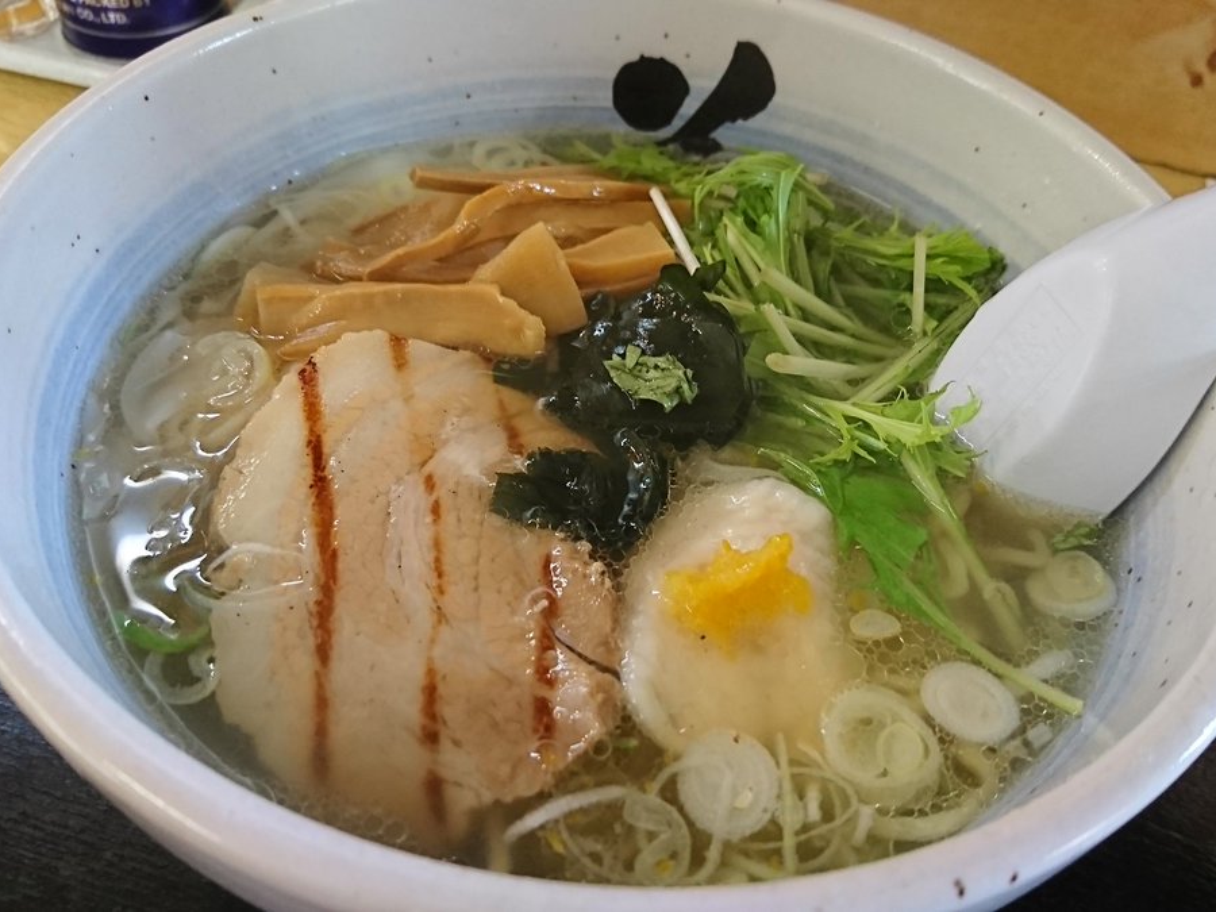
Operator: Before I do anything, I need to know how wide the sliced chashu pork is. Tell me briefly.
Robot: I'd estimate 7.8 centimeters.
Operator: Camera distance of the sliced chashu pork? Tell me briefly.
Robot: It's 23.6 centimeters away.
